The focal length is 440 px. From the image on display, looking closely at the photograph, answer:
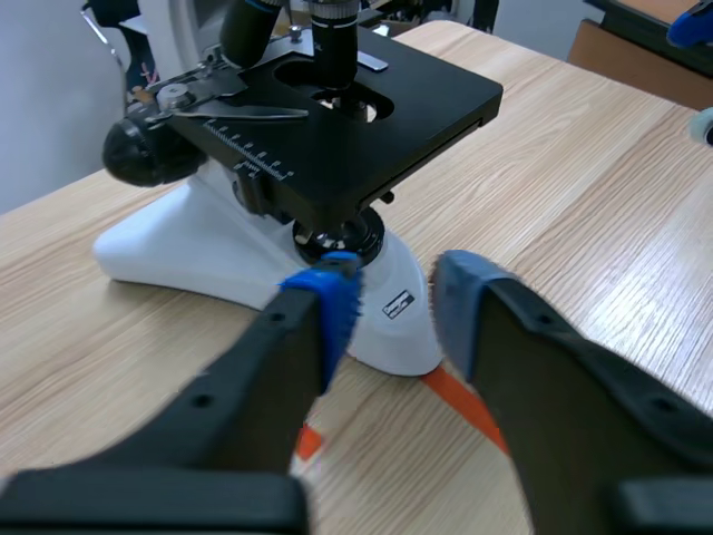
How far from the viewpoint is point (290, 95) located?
0.748 ft

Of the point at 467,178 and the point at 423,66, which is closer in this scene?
the point at 423,66

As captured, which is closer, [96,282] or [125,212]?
[96,282]

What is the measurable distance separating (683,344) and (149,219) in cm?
44.2

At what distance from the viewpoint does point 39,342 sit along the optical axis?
0.35 m

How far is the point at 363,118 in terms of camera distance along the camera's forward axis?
25.0 centimetres

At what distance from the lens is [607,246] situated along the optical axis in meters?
0.41

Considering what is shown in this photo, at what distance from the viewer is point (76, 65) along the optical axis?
120.1 centimetres

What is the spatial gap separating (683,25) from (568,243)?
7.50 inches

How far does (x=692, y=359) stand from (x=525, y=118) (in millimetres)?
343

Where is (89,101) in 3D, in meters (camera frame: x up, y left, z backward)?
(0.506, 0.789, -1.264)

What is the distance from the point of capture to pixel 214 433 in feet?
0.23

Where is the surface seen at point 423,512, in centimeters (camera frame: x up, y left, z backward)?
(-14.8, -4.0, -27.1)

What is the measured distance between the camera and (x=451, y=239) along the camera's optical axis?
41.8 cm

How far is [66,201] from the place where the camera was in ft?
1.49

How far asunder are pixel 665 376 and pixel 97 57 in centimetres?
151.7

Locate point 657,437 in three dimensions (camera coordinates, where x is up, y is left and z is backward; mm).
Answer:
(-25, -46, -68)

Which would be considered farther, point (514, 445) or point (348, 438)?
point (348, 438)

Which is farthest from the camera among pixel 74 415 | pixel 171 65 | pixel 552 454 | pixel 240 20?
pixel 74 415

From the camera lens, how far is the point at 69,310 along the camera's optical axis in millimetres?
365

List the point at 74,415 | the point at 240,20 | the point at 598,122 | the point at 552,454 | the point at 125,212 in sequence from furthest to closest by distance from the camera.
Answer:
1. the point at 598,122
2. the point at 125,212
3. the point at 74,415
4. the point at 240,20
5. the point at 552,454

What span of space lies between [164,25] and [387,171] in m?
0.17

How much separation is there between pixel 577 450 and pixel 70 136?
1.50 m
